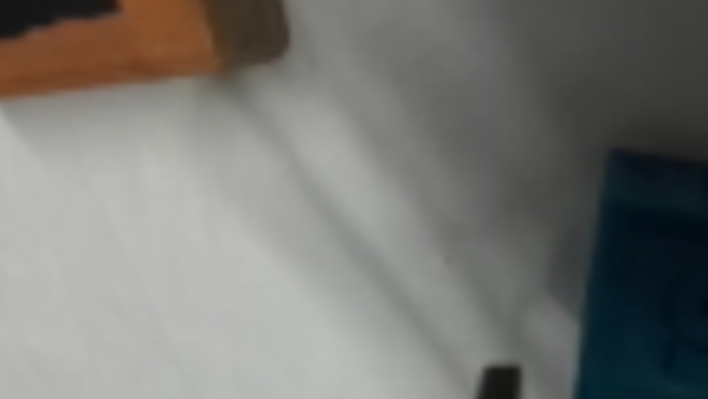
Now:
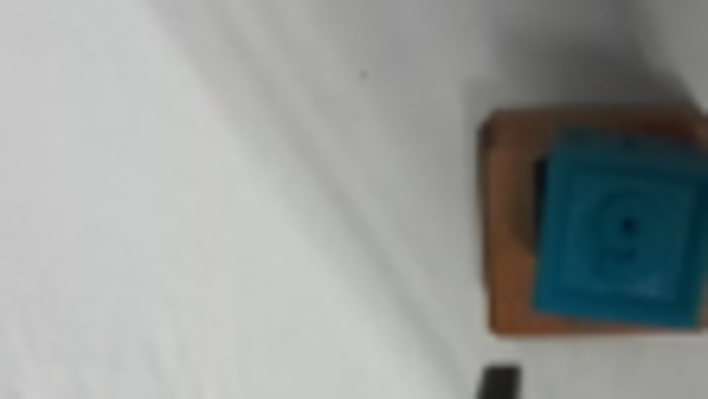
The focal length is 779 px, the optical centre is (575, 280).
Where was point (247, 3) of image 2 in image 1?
out of view
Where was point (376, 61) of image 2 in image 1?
out of view
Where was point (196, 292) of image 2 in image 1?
out of view
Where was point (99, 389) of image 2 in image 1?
out of view
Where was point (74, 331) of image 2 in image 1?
out of view
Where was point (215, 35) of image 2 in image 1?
out of view
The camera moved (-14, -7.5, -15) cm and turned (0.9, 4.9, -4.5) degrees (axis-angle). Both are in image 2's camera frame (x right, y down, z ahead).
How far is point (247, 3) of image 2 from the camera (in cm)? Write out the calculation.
In image 1: out of view, so can't triangulate
Estimated depth: about 31.0 cm
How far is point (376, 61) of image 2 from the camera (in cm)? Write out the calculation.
In image 1: out of view, so can't triangulate
Estimated depth: about 31.7 cm
